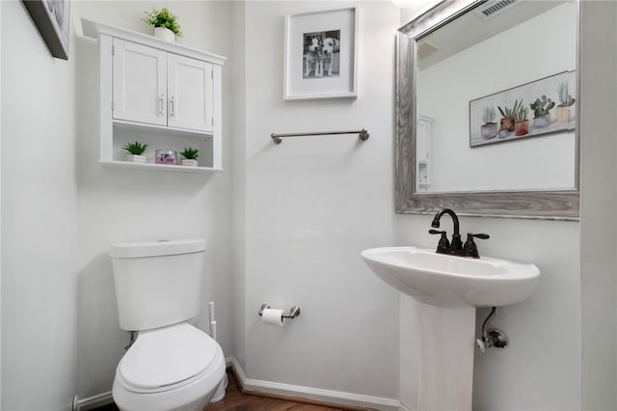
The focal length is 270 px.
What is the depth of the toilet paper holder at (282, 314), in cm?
143.2
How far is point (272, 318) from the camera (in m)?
1.39
